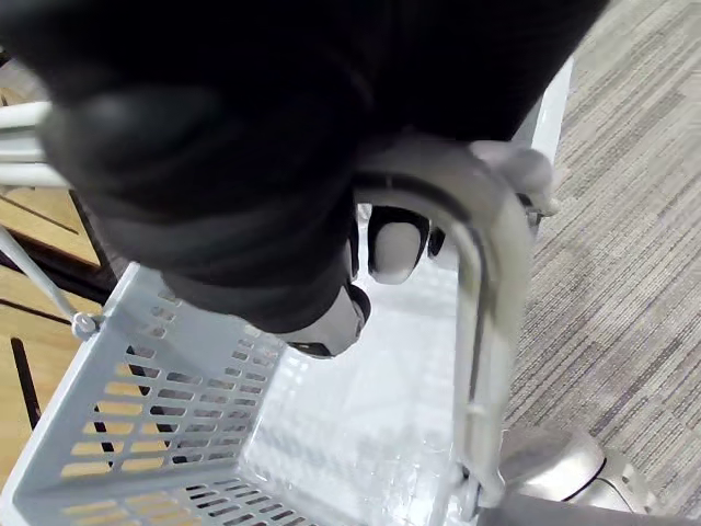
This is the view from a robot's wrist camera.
1. I'm trying to tell which is farther from the camera, the spot at pixel 303,227 or the spot at pixel 504,503.
1) the spot at pixel 303,227
2) the spot at pixel 504,503
2
2. Not the pixel distance, the real one: how far is the spot at pixel 432,397 from the spot at pixel 661,195?
1) 0.28 metres
2) 0.54 metres
3) 1.05 metres
4) 2.03 metres
2
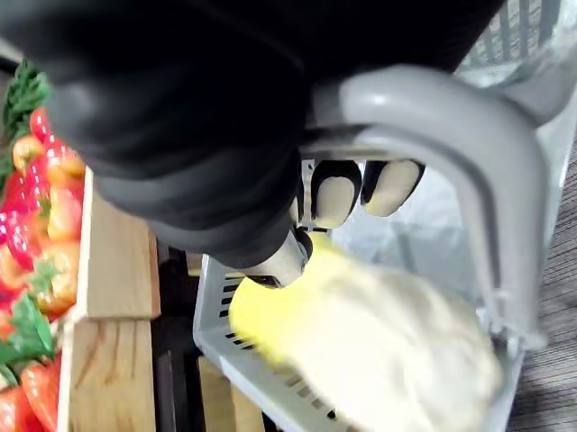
3. I'm trying to tell which is farther from the camera, the spot at pixel 535,341 or the spot at pixel 240,223.
1) the spot at pixel 240,223
2) the spot at pixel 535,341
2
4. Not the pixel distance, the real one: how far is the spot at pixel 536,309 from the spot at pixel 240,223?
1) 0.21 metres
2) 0.14 metres
3) 0.09 metres
3
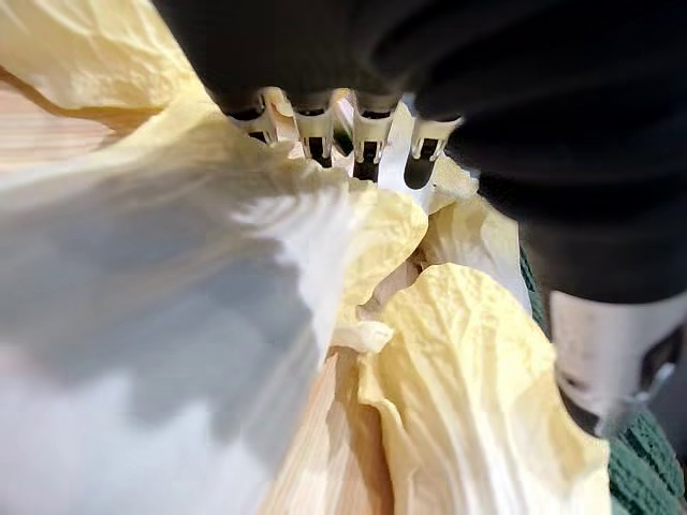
5. I'm trying to tell which is farther from the camera, the spot at pixel 310,37 or the spot at pixel 342,464.
1) the spot at pixel 342,464
2) the spot at pixel 310,37
1
6. Not the pixel distance, the real one: how far is the spot at pixel 104,53 from the spot at pixel 342,464?
1) 0.37 metres
2) 0.20 metres
2
